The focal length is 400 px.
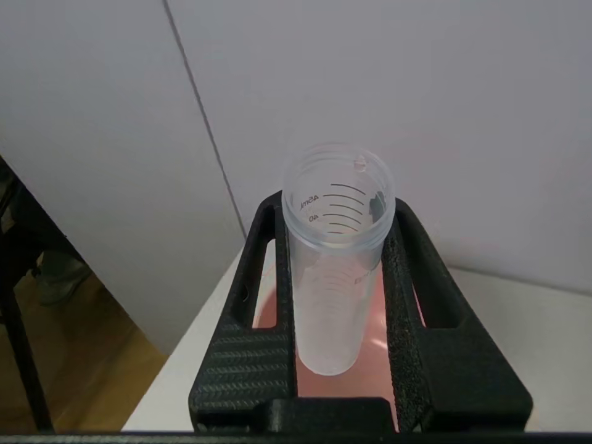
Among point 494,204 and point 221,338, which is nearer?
point 221,338

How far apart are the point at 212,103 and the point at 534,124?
0.264 m

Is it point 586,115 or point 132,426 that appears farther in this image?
point 132,426

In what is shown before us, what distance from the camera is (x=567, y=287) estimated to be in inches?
14.59

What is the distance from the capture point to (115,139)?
1.485 feet

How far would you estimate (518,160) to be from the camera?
30.0cm

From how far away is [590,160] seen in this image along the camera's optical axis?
0.915 feet

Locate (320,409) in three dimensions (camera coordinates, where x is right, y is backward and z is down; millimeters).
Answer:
(4, -63, 30)

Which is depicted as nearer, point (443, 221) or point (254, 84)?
point (254, 84)

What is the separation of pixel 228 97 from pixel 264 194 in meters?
0.117

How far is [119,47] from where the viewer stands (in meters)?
0.355

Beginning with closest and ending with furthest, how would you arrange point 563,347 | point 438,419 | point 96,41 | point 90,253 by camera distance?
point 438,419 < point 563,347 < point 96,41 < point 90,253

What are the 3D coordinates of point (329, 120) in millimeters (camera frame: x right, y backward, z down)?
(28, -336, -86)

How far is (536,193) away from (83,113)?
456 millimetres

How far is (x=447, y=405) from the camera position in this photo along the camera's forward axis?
0.065 metres

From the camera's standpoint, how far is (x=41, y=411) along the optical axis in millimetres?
1023

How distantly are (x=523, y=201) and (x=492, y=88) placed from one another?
0.106 meters

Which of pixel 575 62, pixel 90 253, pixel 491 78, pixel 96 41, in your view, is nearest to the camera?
pixel 575 62

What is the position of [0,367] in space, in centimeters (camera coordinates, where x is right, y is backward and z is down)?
(-102.4, -137.2, 50.2)

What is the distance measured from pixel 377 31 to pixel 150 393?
36.0 cm

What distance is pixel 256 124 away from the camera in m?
0.367

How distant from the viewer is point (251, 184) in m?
0.430

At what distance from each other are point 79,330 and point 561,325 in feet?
4.868
